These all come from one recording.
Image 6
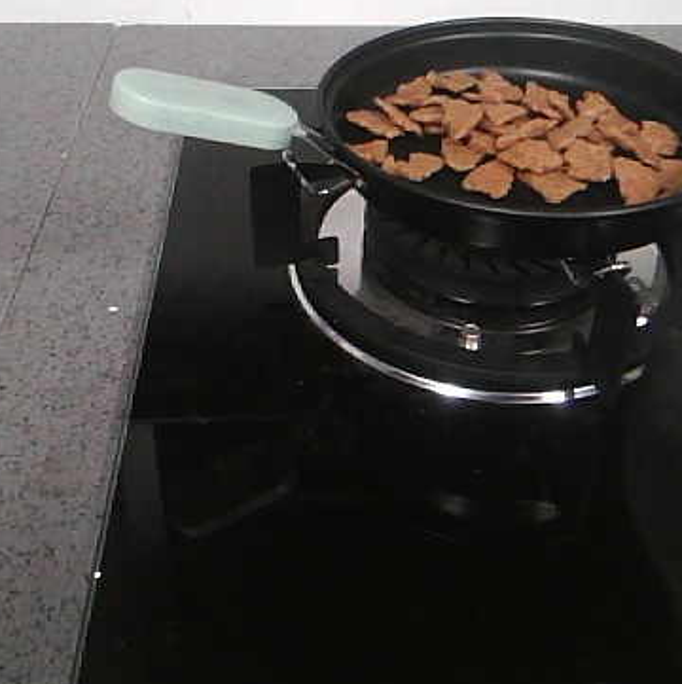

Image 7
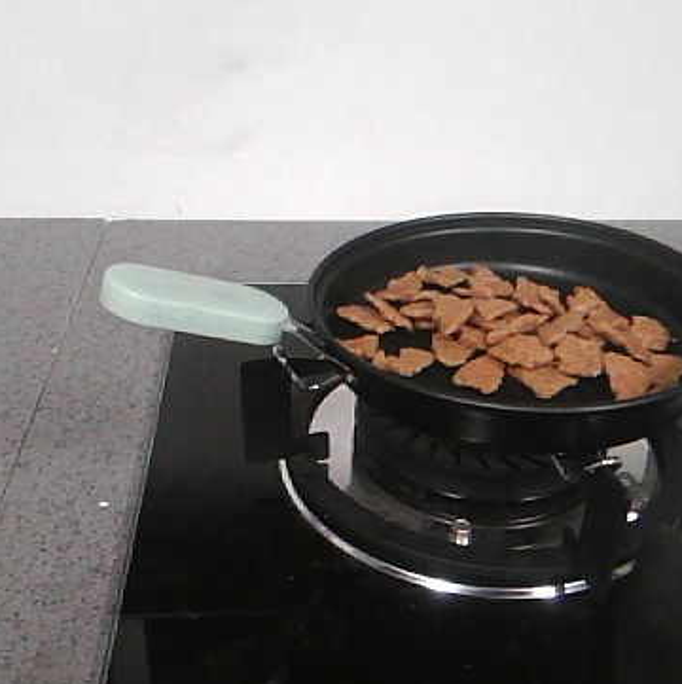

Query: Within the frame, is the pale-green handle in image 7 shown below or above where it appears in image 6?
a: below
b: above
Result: a: below
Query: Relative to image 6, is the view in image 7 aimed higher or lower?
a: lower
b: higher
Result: b: higher
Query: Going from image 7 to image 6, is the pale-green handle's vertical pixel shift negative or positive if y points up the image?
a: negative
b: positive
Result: b: positive
